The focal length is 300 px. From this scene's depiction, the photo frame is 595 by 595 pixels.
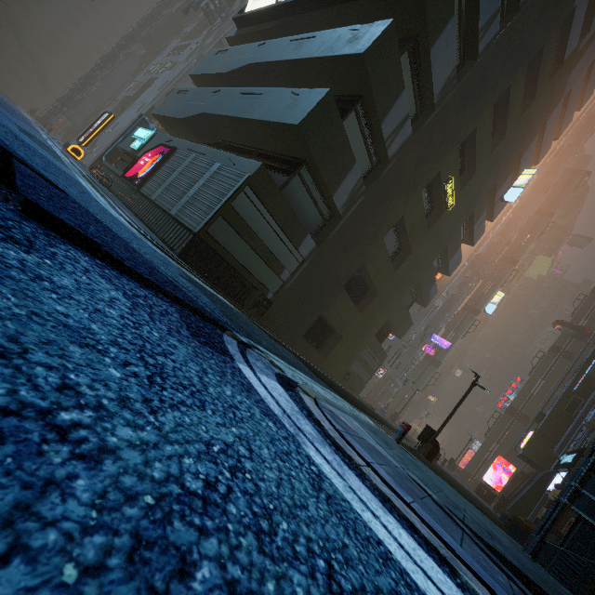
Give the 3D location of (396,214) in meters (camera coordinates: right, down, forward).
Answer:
(4.57, -3.84, 13.73)

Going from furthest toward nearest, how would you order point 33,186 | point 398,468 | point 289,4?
1. point 289,4
2. point 398,468
3. point 33,186

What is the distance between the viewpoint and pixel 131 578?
511 millimetres

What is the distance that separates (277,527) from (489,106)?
19.5m

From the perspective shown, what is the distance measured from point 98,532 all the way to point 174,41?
168 feet

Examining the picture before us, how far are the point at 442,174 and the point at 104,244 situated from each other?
1593 centimetres

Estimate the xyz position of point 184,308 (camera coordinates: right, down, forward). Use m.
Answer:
(-1.10, 0.10, 2.90)

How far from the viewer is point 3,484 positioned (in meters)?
0.49

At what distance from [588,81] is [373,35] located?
24600 mm

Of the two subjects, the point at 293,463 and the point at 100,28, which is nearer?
the point at 293,463

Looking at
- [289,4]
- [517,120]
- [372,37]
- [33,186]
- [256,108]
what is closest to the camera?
[33,186]

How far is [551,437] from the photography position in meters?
19.2

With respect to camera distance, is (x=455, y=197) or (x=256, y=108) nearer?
(x=256, y=108)

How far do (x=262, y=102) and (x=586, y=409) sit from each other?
2313cm

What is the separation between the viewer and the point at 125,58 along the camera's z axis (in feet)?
128

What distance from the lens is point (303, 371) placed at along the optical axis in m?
6.41

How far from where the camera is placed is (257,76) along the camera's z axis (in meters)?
13.1

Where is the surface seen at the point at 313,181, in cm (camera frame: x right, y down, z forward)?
(57, -404, 1038)

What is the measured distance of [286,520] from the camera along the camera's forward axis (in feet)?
3.32

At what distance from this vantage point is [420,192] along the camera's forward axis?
1422cm

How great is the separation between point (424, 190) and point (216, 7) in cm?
3058

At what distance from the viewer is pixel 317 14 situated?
12203mm

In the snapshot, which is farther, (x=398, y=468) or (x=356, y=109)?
(x=356, y=109)
